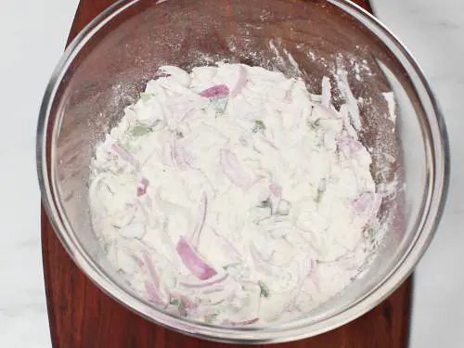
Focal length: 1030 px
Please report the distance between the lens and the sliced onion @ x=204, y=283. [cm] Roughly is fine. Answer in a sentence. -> The depth of the sliced onion @ x=204, y=283 is 60cm.
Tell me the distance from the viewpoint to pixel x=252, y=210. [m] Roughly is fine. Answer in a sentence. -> Pixel x=252, y=210 is at a depth of 0.62m.
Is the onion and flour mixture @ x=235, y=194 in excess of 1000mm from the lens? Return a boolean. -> False
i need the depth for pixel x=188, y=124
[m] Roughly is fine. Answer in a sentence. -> From the lens, pixel x=188, y=124 is about 0.64m away.
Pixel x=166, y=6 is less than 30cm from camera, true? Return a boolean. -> False
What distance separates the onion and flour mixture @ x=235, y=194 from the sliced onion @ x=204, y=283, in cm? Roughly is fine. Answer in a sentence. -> The real-world distance between the onion and flour mixture @ x=235, y=194 and the sliced onion @ x=204, y=283 is approximately 6cm.
